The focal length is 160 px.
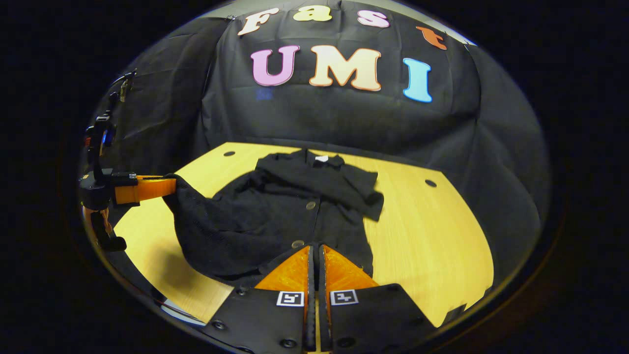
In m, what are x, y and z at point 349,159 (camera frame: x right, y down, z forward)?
(0.153, -0.149, 0.612)

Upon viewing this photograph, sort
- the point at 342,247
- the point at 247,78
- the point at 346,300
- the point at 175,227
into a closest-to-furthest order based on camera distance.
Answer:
the point at 346,300 → the point at 175,227 → the point at 342,247 → the point at 247,78

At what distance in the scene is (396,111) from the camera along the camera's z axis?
24.71 inches

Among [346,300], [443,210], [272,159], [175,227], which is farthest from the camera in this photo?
[272,159]

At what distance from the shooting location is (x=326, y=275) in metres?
0.09

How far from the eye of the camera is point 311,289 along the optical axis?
77 mm

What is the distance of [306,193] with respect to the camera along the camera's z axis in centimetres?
36.7

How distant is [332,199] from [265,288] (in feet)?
0.95

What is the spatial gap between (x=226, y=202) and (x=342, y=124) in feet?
2.22

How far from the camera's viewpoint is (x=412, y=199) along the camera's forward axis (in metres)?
0.40

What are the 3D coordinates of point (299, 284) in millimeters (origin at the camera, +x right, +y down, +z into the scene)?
(-7, 62, 81)

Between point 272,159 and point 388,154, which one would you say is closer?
point 272,159

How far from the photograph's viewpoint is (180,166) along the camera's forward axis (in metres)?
0.79

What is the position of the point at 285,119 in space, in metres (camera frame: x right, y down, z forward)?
(-0.132, -0.439, 0.772)

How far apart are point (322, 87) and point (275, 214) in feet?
2.33

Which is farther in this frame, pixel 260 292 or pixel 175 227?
pixel 175 227

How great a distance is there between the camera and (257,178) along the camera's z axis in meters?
0.39

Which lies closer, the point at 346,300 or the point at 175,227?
the point at 346,300

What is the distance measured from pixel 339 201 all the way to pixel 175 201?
30.9 centimetres

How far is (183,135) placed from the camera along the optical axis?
71.1cm

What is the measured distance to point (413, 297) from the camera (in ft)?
0.56

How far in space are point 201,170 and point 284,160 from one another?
326 mm

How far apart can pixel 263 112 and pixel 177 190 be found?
0.77 meters
